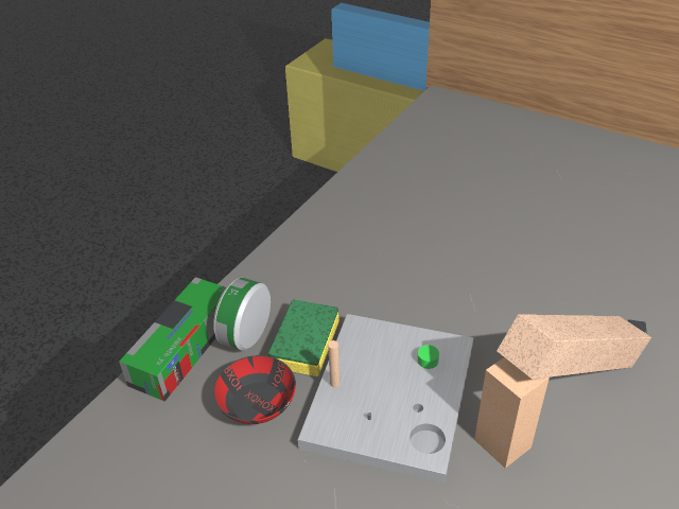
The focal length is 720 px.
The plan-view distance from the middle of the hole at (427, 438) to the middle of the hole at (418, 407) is 4 cm.
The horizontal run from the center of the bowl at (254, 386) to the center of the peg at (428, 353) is 20 cm.
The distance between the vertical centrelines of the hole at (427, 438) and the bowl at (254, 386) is 20 cm.
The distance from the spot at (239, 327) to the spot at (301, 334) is 8 cm.
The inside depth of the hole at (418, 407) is 1 cm.
